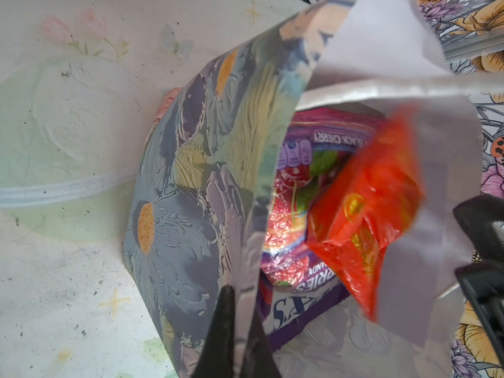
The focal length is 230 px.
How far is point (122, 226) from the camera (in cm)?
27.2
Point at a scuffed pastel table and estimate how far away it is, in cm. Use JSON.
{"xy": [21, 255], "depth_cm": 22.7}
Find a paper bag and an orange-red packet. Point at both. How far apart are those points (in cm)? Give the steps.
Paper bag: at (186, 189), depth ~ 13.5 cm
Orange-red packet: at (364, 219), depth ~ 14.5 cm
Offset across the image ~ 11.1 cm
Depth offset = 14.5 - 13.5 = 1.0 cm
Distance = sqrt(offset across the image**2 + depth offset**2) = sqrt(11.1**2 + 1.0**2) = 11.1 cm
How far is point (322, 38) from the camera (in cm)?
6.8
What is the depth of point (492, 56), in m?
0.627
